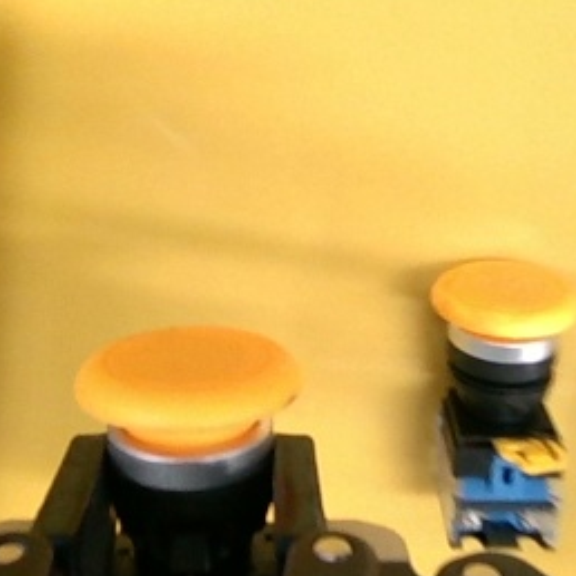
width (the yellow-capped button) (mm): 39
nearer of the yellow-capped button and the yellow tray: yellow-capped button
